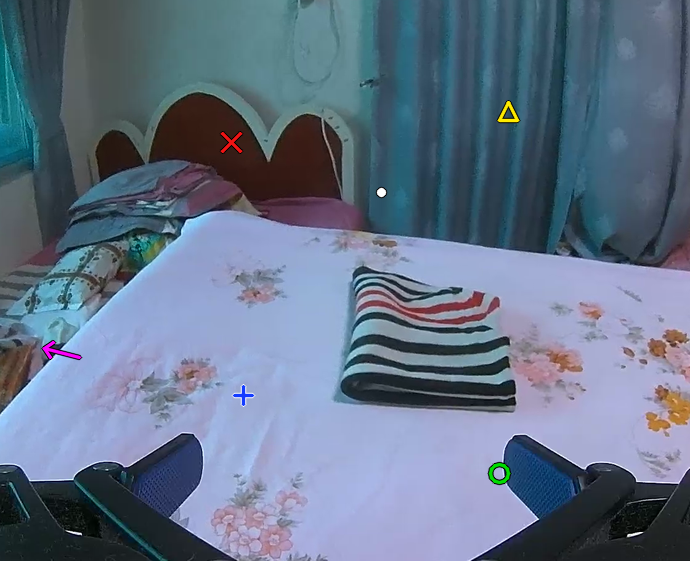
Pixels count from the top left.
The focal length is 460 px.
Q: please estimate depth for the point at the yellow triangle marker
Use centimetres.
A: 176 centimeters.
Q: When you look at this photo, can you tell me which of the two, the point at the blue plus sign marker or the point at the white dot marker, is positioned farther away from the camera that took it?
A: The point at the white dot marker.
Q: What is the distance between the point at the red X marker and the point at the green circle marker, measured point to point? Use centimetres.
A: 197 centimeters.
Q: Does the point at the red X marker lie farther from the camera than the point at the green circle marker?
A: Yes.
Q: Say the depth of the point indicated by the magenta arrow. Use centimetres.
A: 107 centimeters.
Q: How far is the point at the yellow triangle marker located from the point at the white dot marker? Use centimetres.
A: 66 centimeters.
